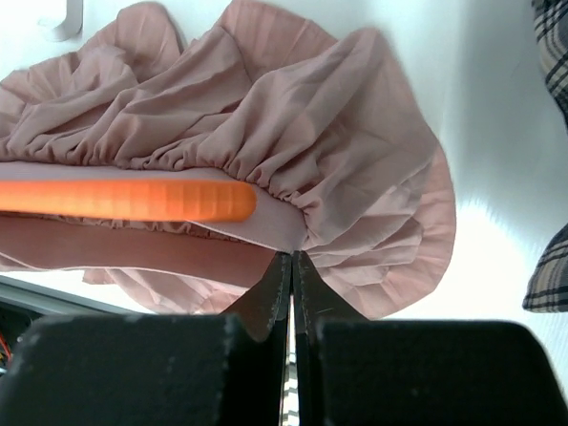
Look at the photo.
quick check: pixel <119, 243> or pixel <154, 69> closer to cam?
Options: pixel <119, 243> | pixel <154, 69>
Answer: pixel <119, 243>
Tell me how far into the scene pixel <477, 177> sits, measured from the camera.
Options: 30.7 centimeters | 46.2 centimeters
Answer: 30.7 centimeters
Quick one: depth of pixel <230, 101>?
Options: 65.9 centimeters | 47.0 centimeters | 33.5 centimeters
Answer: 33.5 centimeters
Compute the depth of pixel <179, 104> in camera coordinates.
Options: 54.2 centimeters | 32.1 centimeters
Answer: 32.1 centimeters
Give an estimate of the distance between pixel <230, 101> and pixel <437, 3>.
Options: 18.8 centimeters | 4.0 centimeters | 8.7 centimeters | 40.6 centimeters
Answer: 18.8 centimeters
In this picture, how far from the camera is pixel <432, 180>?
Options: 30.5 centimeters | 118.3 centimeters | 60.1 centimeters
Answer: 30.5 centimeters
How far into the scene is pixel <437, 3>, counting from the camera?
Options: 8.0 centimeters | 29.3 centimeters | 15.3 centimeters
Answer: 29.3 centimeters
